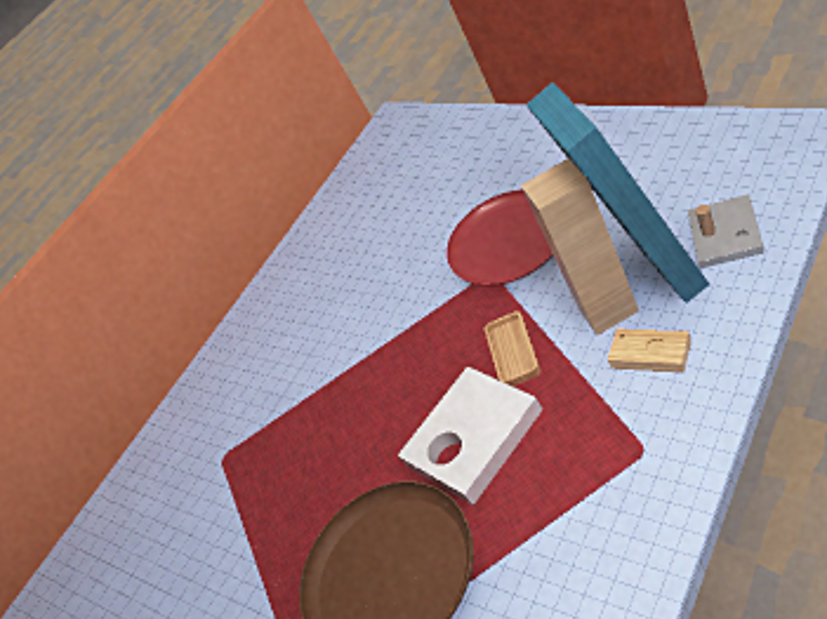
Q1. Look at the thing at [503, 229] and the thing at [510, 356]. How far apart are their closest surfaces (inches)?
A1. approximately 1.8 inches

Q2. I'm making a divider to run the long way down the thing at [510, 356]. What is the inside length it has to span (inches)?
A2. approximately 3.2 inches

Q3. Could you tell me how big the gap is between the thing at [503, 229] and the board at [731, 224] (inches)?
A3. approximately 5.5 inches

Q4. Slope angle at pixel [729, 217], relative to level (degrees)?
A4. approximately 1°

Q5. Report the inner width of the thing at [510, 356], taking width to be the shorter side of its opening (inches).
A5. approximately 1.5 inches

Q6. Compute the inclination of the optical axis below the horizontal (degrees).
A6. approximately 42°

